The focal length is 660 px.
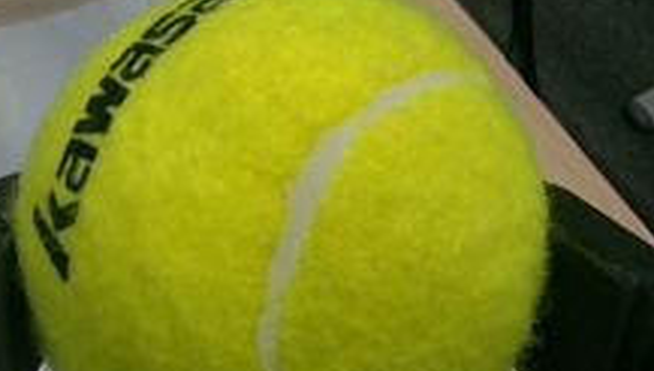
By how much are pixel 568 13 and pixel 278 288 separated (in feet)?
5.052

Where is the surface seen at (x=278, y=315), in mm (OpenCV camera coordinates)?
(-5, 12, 62)

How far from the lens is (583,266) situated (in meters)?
0.084

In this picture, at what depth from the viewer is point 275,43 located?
0.068 m

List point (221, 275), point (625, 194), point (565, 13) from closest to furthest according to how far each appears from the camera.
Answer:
point (221, 275), point (625, 194), point (565, 13)

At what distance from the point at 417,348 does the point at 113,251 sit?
31mm

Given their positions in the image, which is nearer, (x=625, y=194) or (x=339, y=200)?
(x=339, y=200)

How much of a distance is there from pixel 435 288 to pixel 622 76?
4.923 feet

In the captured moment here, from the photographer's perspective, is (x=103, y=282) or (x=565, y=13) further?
(x=565, y=13)

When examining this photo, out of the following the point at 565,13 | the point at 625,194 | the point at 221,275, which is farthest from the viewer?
the point at 565,13

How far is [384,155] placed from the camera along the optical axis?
64mm

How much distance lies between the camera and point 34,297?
7.3 centimetres

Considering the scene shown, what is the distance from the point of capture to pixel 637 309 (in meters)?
0.077

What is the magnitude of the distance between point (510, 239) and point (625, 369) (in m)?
0.021

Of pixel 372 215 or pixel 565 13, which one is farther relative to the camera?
pixel 565 13

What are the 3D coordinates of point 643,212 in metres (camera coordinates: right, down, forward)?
(0.560, 0.048, 1.300)

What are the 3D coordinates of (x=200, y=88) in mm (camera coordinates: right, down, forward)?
(-13, -10, 66)

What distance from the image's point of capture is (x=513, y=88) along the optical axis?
1.568 feet

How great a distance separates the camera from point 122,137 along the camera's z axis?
0.216ft

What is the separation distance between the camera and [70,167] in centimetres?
6.8

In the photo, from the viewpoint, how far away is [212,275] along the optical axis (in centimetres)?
6.2

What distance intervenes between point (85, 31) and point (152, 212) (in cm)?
34.3
